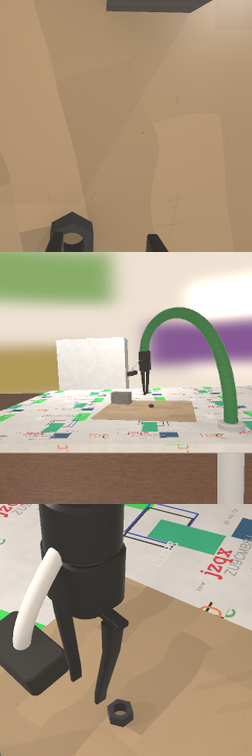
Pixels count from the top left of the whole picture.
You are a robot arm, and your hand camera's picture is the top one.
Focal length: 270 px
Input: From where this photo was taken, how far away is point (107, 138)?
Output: 0.165 m
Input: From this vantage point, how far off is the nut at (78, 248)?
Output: 0.166 m
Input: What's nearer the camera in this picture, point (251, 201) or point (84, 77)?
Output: point (84, 77)
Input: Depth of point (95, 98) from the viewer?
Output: 0.159 m
